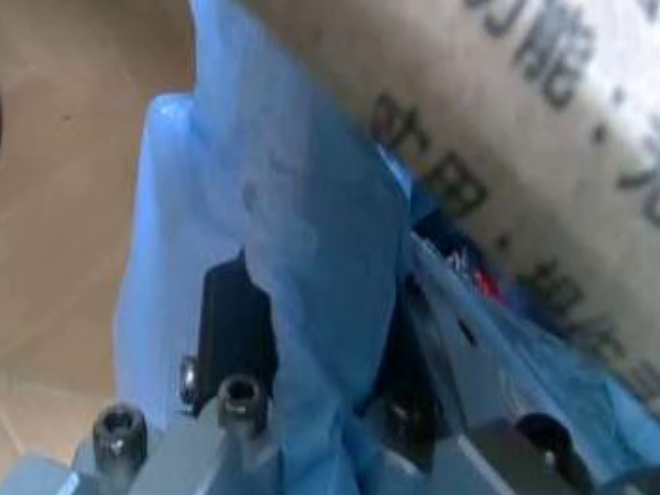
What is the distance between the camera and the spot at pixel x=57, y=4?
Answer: Roughly 100.0 centimeters
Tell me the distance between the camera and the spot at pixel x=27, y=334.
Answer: Roughly 82.9 centimeters
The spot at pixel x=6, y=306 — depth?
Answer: Roughly 82.3 centimeters
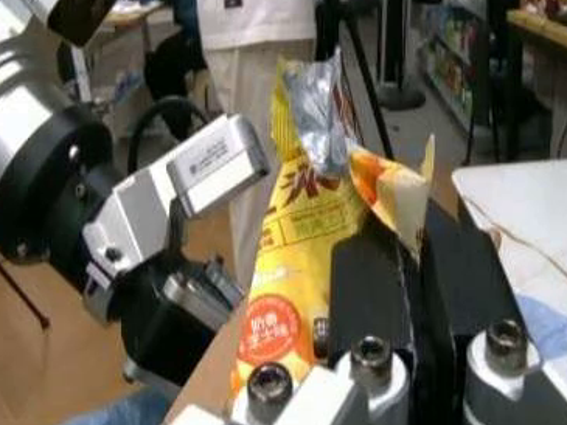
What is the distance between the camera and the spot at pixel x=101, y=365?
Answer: Roughly 179.4 centimeters
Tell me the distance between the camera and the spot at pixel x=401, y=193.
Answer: Roughly 11.5 centimeters
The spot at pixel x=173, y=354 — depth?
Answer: Roughly 24.3 centimeters
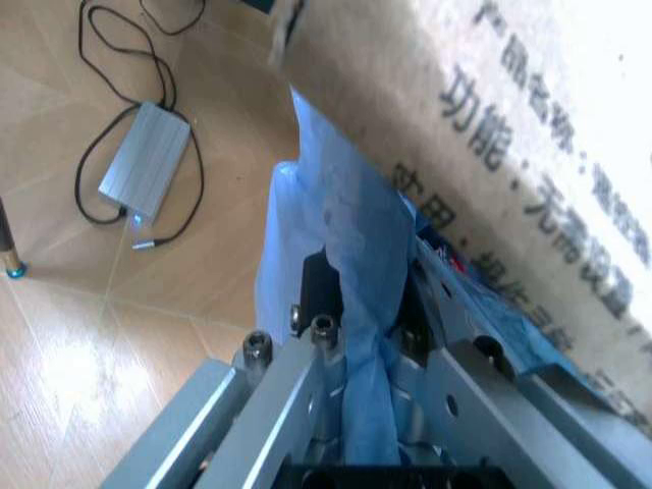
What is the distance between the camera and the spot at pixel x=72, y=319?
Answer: Roughly 75.3 centimeters
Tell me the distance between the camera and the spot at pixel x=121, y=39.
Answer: Roughly 99.5 centimeters
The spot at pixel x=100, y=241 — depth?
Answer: Roughly 81.9 centimeters
